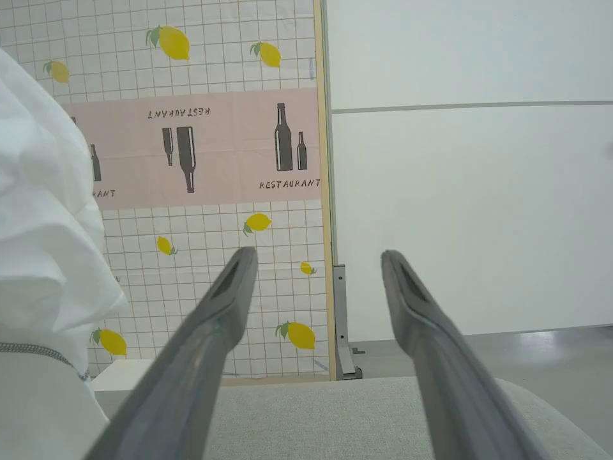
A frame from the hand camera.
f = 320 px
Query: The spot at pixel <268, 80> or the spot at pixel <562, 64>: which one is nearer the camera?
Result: The spot at pixel <268, 80>.
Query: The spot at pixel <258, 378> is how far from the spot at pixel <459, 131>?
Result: Roughly 40.6 inches.
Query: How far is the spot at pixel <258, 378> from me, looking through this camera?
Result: Roughly 38.5 inches.
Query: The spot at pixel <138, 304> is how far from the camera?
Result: Roughly 37.9 inches.
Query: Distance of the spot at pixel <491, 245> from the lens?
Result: Roughly 42.7 inches.
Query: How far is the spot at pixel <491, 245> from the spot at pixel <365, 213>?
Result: Roughly 17.8 inches.
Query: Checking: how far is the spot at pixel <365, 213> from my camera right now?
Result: Roughly 42.6 inches.
